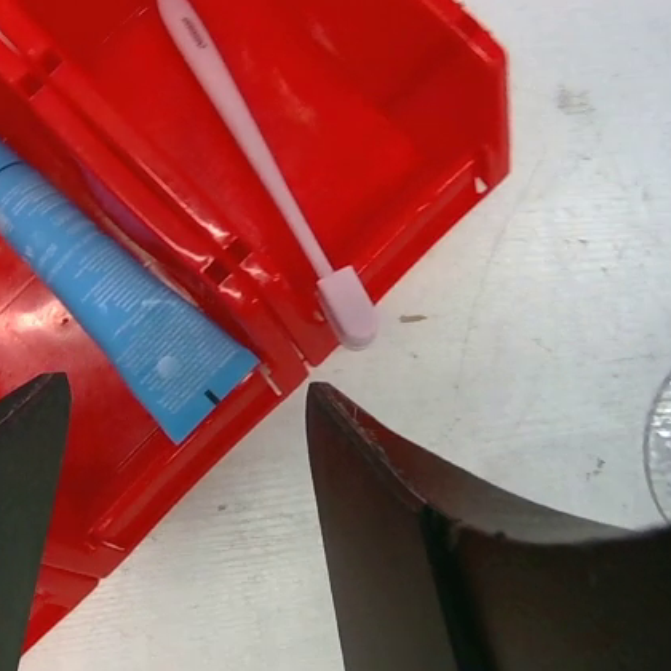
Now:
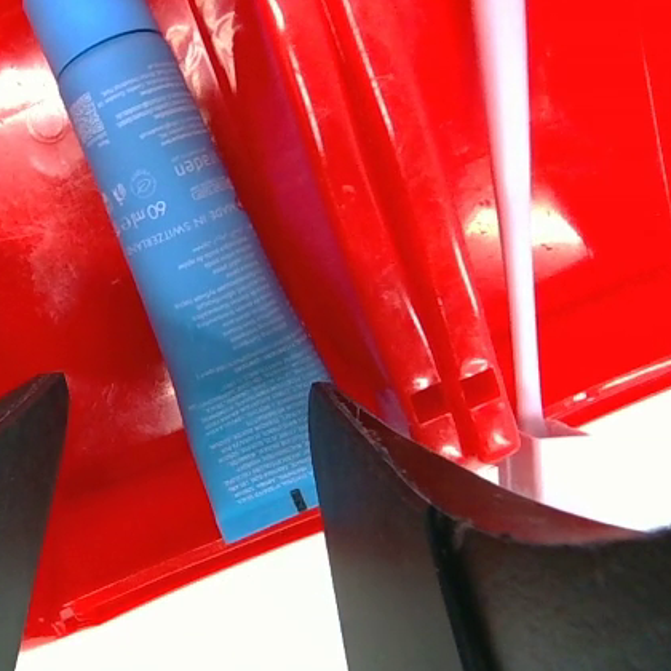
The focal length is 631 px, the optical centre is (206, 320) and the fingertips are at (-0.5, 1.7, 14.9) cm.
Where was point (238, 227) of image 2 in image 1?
[103, 242]
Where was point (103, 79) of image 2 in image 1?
out of view
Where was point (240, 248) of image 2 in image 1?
[108, 252]
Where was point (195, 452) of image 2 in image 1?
[133, 391]
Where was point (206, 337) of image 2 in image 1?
[107, 310]
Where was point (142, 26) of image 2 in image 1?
[13, 161]
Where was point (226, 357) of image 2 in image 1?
[124, 318]
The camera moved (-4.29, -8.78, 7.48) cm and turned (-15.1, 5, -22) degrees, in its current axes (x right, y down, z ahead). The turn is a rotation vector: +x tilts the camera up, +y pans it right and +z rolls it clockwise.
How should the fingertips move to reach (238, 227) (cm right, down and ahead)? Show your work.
Same point in image 1: (103, 242)
Lens distortion: small
Corrected for the turn = (103, 242) rotated by (15.1, -5, 22) degrees = (110, 16)
Shift in y = 16 − 227 = -211 px
Pixels from centre = 16 − 320 = -304 px
Depth = (focal length × move down − pixels from centre × move ahead) / shift = (631 × (-8.78) − (-304) × 7.48) / (-211) = (-5540.18 − (-2273.92)) / (-211) = -3266.26 / (-211) = 15.5 cm
Right of the camera = (x − centre x) × depth / focal length = (238 − 206) × 15.5 / 631 = 0.8 cm
Down from the camera = (y − centre y) × depth / focal length = (227 − 320) × 15.5 / 631 = -2.3 cm
Offset = (right, down, depth) − fingertips = (0.8, -2.3, 15.5) − (-0.5, 1.7, 14.9) = (1.3, -4.0, 0.6) cm
Between the fingers? no
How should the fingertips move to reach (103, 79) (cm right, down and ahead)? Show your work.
Same point in image 1: out of view, so can't triangulate
Depth by eye ≈ 14.6 cm
Right of the camera = (x − centre x) × depth / focal length = (103 − 206) × 14.6 / 631 = -2.4 cm
Down from the camera = (y − centre y) × depth / focal length = (79 − 320) × 14.6 / 631 = -5.6 cm
Offset = (right, down, depth) − fingertips = (-2.4, -5.6, 14.6) − (-0.5, 1.7, 14.9) = (-1.9, -7.3, -0.3) cm
Between the fingers? no
